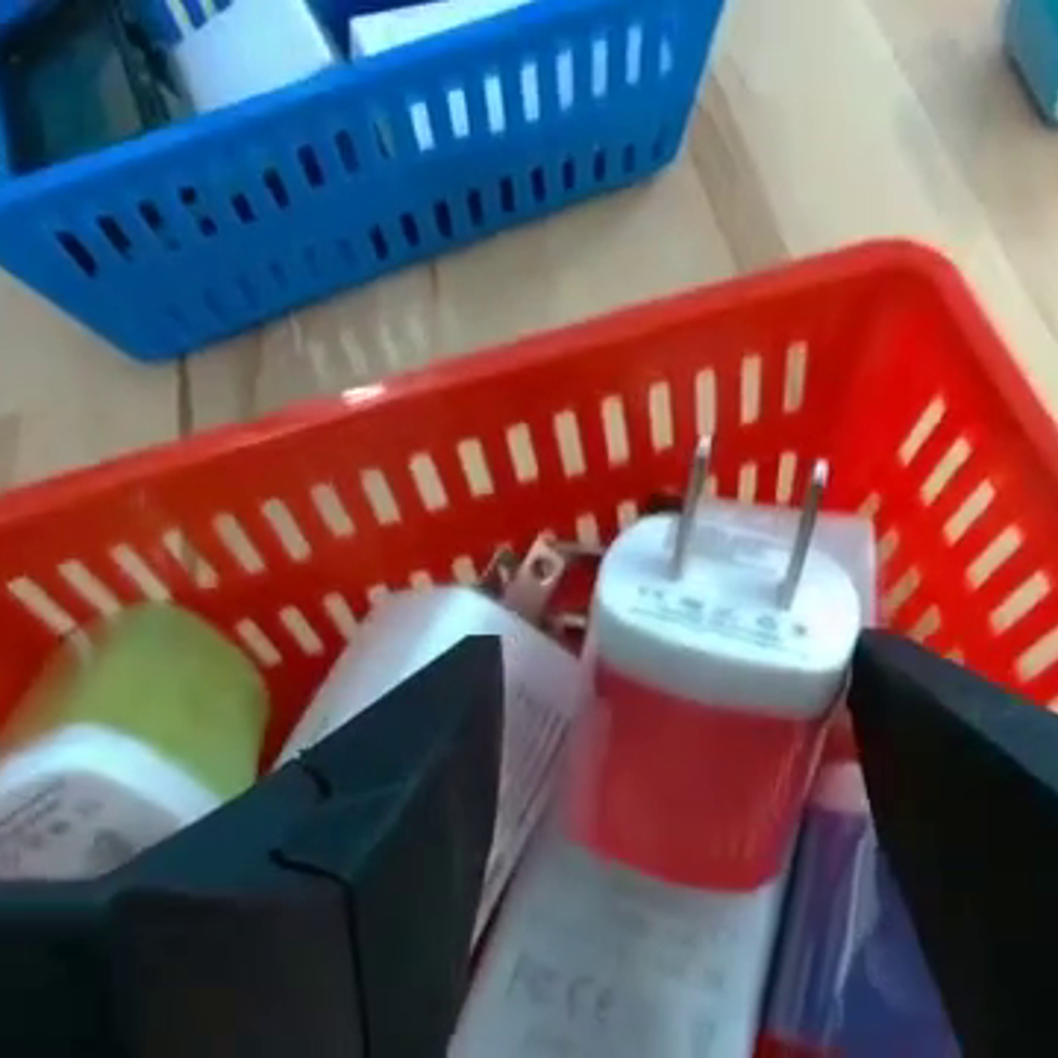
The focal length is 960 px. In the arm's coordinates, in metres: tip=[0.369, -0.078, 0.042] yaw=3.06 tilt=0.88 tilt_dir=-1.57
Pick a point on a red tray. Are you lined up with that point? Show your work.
Red tray: at (1053, 615)
Going straight down, the gripper lands at: (698, 682)
Error right in the picture ≈ 0.046 m
Error up in the picture ≈ 0.013 m
Picture right, in the arm's axes = (cos(yaw), sin(yaw)) = (cos(3.06), sin(3.06)) = (-0.997, 0.082)
Picture up, in the arm's axes = (-sin(yaw), cos(yaw)) = (-0.082, -0.997)
Move = error right * picture right + error up * picture up = 0.046 * (-0.997, 0.082) + 0.013 * (-0.082, -0.997) = (-0.047, -0.009) m
Goal = tip + move = (0.369, -0.078) + (-0.047, -0.009) = (0.322, -0.087) m
Distance to move = sqrt((-0.047)^2 + (-0.009)^2) = 0.048 m
Lined up (within 0.02 m)? 0.048 >= 0.02, so no
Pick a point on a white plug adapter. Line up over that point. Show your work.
White plug adapter: at (683, 733)
Going straight down, the gripper lands at: (698, 682)
Error right in the picture ≈ -0.003 m
Error up in the picture ≈ -0.006 m
Picture right, in the arm's axes = (cos(yaw), sin(yaw)) = (cos(3.06), sin(3.06)) = (-0.997, 0.082)
Picture up, in the arm's axes = (-sin(yaw), cos(yaw)) = (-0.082, -0.997)
Move = error right * picture right + error up * picture up = -0.003 * (-0.997, 0.082) + (-0.006) * (-0.082, -0.997) = (0.003, 0.006) m
Goal = tip + move = (0.369, -0.078) + (0.003, 0.006) = (0.372, -0.072) m
Distance to move = sqrt(0.003^2 + 0.006^2) = 0.007 m
Lined up before moving (within 0.02 m)? 0.007 < 0.02, so yes
